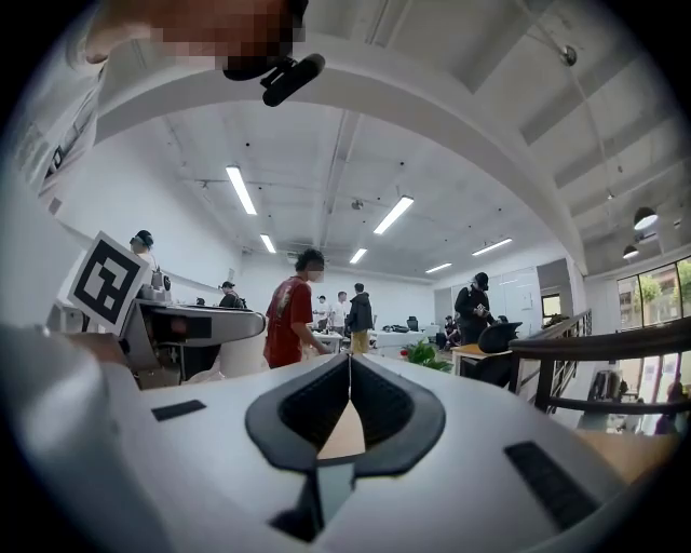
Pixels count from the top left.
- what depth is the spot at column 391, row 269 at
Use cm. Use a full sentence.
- Measured from the camera, the spot at column 391, row 269 is 617 centimeters away.
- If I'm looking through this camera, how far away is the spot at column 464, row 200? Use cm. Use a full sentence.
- The z-distance from the camera to the spot at column 464, row 200 is 307 centimeters.
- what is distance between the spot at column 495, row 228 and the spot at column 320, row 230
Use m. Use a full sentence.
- The spot at column 495, row 228 and the spot at column 320, row 230 are 5.27 meters apart.
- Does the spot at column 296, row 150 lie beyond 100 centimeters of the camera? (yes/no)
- yes
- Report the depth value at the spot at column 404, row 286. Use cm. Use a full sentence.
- The range from the camera to the spot at column 404, row 286 is 622 centimeters.
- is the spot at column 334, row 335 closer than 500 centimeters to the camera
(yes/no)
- yes
